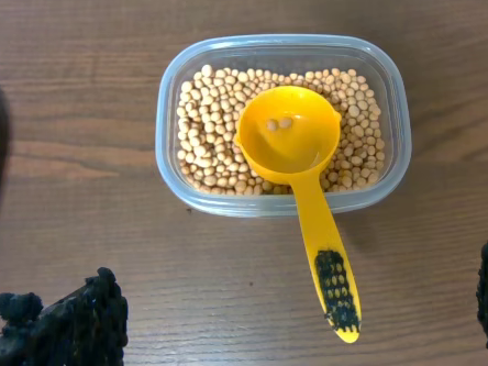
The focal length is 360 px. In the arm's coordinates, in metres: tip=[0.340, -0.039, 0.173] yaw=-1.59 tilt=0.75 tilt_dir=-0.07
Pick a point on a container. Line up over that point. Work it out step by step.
Container: pixel (285, 54)
Going straight down, the gripper lands at: (277, 287)
Gap right in the picture ≈ 0.003 m
Gap up in the picture ≈ 0.155 m
Picture right, in the arm's axes = (cos(yaw), sin(yaw)) = (cos(-1.59), sin(-1.59)) = (-0.019, -1.000)
Picture up, in the arm's axes = (-sin(yaw), cos(yaw)) = (1.000, -0.019)
Move = gap right × picture right + gap up × picture up = 0.003 × (-0.019, -1.000) + 0.155 × (1.000, -0.019) = (0.155, -0.006) m
Target = tip + move = (0.340, -0.039) + (0.155, -0.006) = (0.495, -0.045) m
Length of the move = √(0.155² + (-0.006)²) = 0.155 m
Already lined up (within 0.02 m)? 0.155 ≥ 0.02, so no
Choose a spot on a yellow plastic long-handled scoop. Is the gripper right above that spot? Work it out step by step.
Yellow plastic long-handled scoop: pixel (287, 151)
Going straight down, the gripper lands at: (277, 287)
Gap right in the picture ≈ 0.005 m
Gap up in the picture ≈ 0.090 m
Picture right, in the arm's axes = (cos(yaw), sin(yaw)) = (cos(-1.59), sin(-1.59)) = (-0.019, -1.000)
Picture up, in the arm's axes = (-sin(yaw), cos(yaw)) = (1.000, -0.019)
Move = gap right × picture right + gap up × picture up = 0.005 × (-0.019, -1.000) + 0.090 × (1.000, -0.019) = (0.090, -0.007) m
Target = tip + move = (0.340, -0.039) + (0.090, -0.007) = (0.430, -0.046) m
Length of the move = √(0.090² + (-0.007)²) = 0.090 m
Lined up (within 0.02 m)? 0.090 ≥ 0.02, so no
